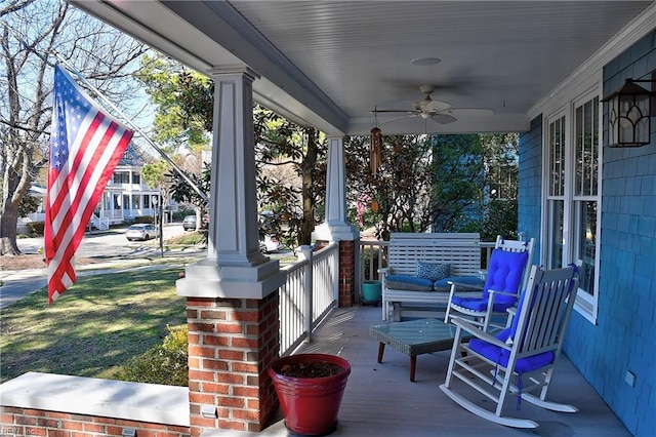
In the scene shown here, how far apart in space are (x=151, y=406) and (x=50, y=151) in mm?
1682

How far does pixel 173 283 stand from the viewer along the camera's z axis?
41.6ft

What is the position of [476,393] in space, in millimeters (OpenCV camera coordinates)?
(1075, 1268, 3514)

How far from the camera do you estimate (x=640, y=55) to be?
297 centimetres

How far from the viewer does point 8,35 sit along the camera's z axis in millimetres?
9641

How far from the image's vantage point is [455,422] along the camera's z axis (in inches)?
120

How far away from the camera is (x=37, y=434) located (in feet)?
10.7

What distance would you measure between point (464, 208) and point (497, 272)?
5644mm

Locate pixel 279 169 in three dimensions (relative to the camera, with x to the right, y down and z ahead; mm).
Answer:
(-1323, -1323, 13156)

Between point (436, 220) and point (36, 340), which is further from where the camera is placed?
point (436, 220)

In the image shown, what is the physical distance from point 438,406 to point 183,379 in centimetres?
263

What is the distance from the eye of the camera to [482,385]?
12.1 ft

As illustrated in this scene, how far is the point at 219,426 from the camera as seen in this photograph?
2947 millimetres

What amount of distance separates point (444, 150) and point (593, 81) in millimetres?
6219

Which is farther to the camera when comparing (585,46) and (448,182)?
(448,182)

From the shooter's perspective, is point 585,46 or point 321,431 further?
point 585,46

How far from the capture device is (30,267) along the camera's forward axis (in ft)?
46.8

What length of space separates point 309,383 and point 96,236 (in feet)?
82.9

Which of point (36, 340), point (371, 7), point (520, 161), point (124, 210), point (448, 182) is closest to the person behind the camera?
point (371, 7)

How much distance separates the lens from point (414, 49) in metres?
3.51

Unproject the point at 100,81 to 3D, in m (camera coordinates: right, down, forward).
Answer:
(-5.08, -3.06, 10.84)

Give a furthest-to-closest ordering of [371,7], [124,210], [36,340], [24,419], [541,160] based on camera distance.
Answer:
[124,210] → [36,340] → [541,160] → [24,419] → [371,7]

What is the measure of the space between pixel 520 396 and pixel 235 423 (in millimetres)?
1857
